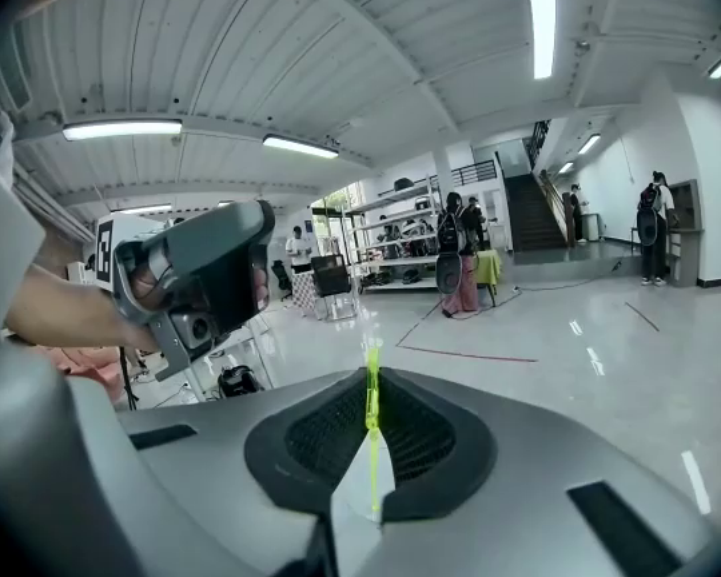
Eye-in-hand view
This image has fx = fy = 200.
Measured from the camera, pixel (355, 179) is 4441 millimetres away.
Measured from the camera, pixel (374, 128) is 2774 millimetres away.
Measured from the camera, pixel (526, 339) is 1504 millimetres away.
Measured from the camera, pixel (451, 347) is 1780 millimetres away.
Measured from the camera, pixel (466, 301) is 2415 millimetres away.
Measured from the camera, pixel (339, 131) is 2694 millimetres away.
